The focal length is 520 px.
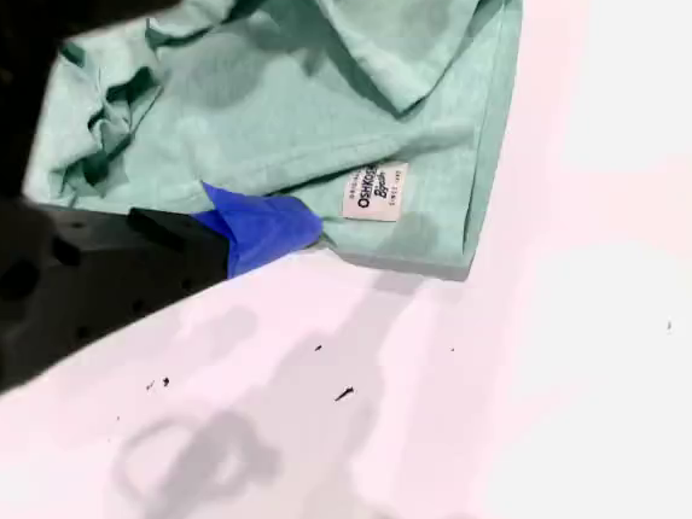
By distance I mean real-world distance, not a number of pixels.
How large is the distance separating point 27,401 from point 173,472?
8.2cm

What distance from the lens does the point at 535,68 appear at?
173 mm

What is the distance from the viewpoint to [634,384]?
14.0 centimetres

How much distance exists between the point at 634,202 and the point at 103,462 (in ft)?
0.711

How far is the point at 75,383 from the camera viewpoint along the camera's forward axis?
0.228 meters

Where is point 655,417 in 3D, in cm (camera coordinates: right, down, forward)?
(8.1, 4.5, 13.8)

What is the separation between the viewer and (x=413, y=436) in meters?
0.164

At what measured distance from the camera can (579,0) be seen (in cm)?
17.2

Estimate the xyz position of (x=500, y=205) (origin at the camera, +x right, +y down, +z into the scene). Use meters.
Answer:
(0.050, -0.019, 0.166)

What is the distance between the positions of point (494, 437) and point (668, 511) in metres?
0.044

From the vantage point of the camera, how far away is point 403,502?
0.531 feet

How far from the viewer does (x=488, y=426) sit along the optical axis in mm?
153

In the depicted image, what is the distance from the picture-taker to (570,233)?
6.06 inches

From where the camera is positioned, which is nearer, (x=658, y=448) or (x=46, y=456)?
(x=658, y=448)

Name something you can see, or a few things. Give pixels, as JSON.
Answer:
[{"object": "small white label", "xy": [374, 193]}, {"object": "tshirt", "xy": [315, 118]}]

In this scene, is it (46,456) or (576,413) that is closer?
(576,413)

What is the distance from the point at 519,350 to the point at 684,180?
71 mm
